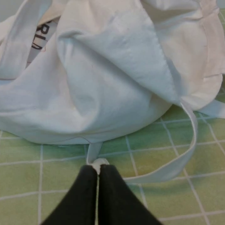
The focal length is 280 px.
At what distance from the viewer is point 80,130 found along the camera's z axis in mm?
241

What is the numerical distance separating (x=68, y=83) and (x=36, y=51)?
0.06 meters

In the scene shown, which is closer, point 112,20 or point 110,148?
point 112,20

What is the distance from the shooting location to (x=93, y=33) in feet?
0.70

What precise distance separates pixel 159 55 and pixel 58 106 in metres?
0.10

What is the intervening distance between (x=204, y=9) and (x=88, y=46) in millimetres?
218

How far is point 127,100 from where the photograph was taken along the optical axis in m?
0.24

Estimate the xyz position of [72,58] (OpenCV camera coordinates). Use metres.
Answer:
(-0.032, -0.044, 0.224)

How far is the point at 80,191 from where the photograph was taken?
0.296 ft

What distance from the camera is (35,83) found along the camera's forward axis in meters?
0.24

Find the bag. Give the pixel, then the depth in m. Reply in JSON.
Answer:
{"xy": [93, 93], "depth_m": 0.232}

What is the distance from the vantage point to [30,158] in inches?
11.73

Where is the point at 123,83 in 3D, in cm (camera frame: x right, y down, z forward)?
(0.9, -2.4, 23.9)

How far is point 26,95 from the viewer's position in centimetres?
24.6

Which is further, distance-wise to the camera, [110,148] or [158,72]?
[110,148]

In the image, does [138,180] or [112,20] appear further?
[138,180]

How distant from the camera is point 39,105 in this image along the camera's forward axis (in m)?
0.25

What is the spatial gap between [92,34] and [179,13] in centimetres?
20.7
